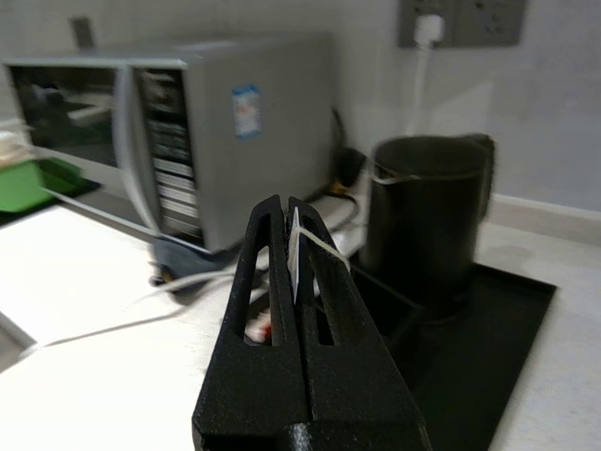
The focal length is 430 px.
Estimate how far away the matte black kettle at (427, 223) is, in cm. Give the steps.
Real span ~ 11.0 cm
Edge pixels: (369, 215), (476, 231)
Apparent span = sqrt((476 - 369)**2 + (231 - 215)**2) = 108 px
Depth = focal length * real span / apparent span = 430 * 11.0 / 108 = 43.8 cm
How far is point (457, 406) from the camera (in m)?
0.39
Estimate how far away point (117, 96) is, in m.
0.56
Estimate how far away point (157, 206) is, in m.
0.63
